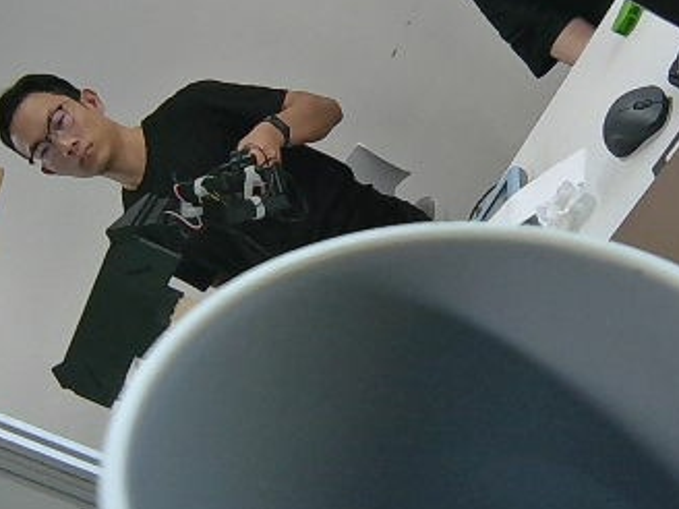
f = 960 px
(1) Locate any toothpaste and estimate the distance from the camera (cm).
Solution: toothpaste not found
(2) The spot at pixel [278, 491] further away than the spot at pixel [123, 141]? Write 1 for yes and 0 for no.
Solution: 0
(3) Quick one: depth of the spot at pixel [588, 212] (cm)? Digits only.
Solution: 113
